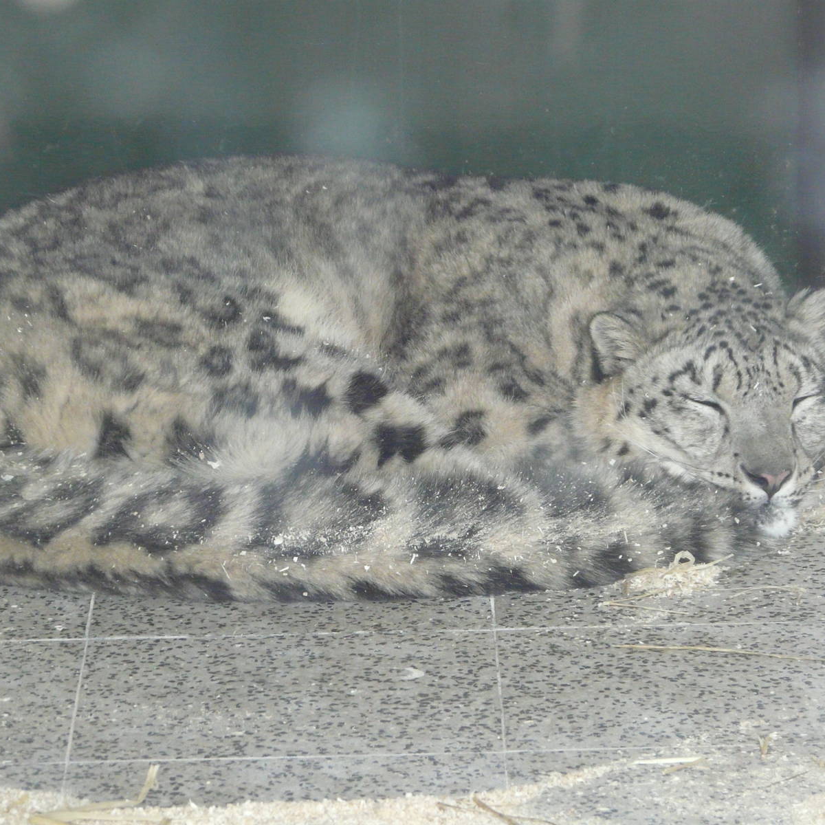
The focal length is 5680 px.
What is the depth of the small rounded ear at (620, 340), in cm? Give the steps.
Edges: (610, 312), (610, 377)
True span ≈ 5.3 cm
Span in the image = 377 - 312 = 65 px
Depth = focal length · true span / span in the image = 5680 · 5.3 / 65 = 463.1 cm
